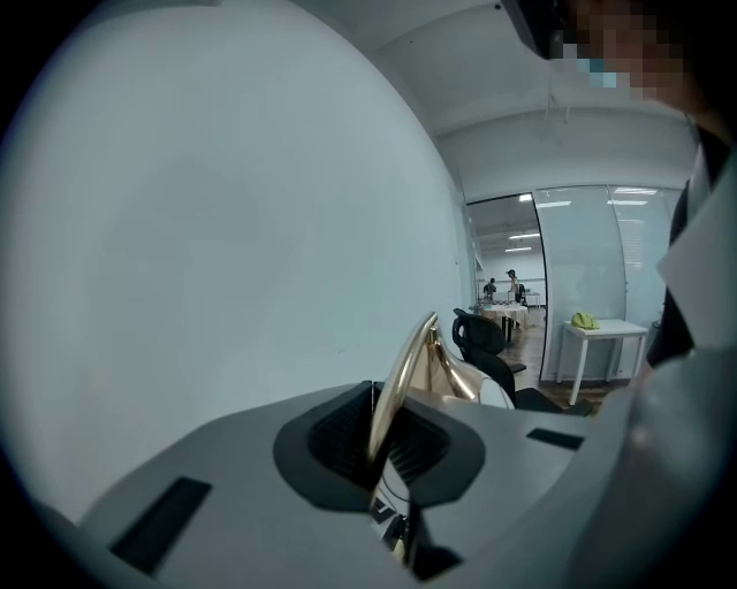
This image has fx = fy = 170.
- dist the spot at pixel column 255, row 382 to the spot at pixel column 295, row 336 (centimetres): 9.6
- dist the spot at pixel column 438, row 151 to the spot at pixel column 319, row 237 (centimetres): 186.8
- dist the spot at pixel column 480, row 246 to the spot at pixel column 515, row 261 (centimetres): 114.0
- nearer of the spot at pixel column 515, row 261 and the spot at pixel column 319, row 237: spot at pixel column 319, row 237
